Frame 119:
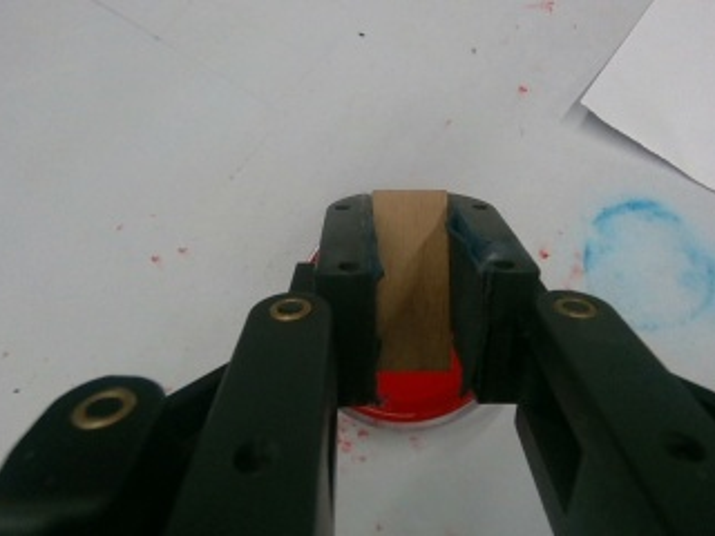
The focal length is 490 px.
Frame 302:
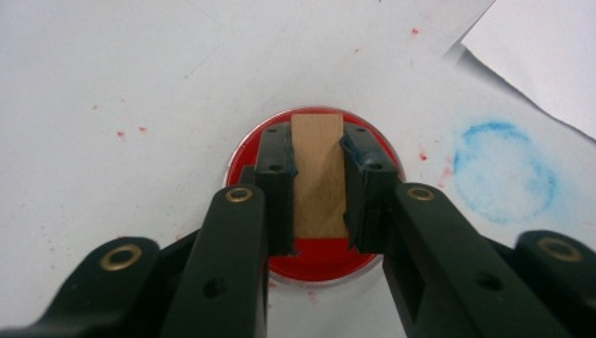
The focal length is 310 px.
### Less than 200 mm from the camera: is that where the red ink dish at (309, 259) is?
yep

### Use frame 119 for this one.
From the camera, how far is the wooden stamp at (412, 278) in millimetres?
99

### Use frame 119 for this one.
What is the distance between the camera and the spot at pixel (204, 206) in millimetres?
209

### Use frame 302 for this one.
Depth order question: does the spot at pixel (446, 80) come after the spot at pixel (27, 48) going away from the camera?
nope

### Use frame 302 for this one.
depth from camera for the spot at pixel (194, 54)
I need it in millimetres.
172

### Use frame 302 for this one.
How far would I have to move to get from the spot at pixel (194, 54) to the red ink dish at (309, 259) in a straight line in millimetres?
129

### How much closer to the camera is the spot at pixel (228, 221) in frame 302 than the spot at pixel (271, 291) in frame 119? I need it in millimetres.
125

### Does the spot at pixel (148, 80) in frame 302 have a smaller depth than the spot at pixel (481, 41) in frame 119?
yep

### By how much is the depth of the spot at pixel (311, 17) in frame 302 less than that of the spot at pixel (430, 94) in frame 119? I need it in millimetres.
32

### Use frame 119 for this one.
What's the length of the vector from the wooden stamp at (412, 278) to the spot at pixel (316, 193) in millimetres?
111

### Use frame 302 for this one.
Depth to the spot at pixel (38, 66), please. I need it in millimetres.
177

